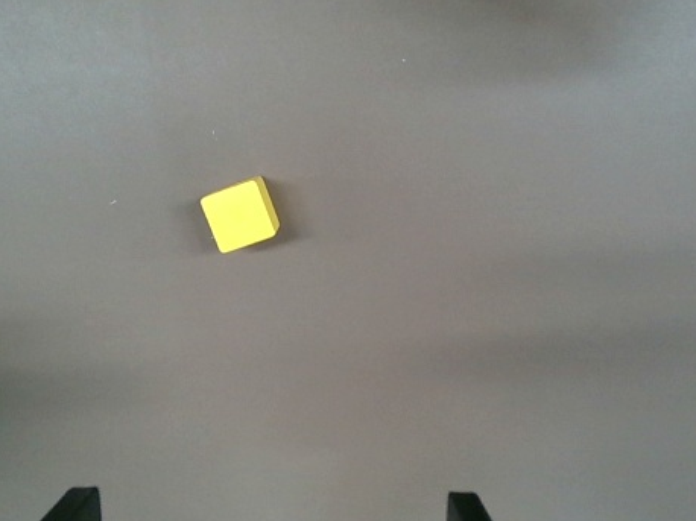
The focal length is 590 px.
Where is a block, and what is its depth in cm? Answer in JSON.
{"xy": [242, 216], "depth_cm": 48.7}
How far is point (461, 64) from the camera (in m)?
0.495
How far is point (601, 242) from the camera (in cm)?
53.2
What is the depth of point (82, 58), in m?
0.501
